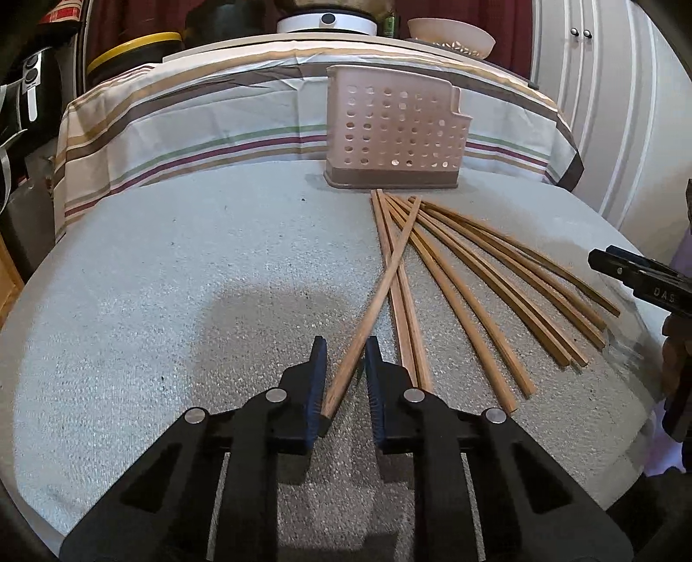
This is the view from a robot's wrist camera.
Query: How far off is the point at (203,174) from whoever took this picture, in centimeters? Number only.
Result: 33.7
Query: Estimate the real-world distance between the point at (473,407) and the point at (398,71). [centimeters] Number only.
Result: 30.4
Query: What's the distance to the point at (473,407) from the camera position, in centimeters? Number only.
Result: 11.4
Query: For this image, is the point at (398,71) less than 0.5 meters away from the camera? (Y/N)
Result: Y
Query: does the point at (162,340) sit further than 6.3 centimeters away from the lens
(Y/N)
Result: Y
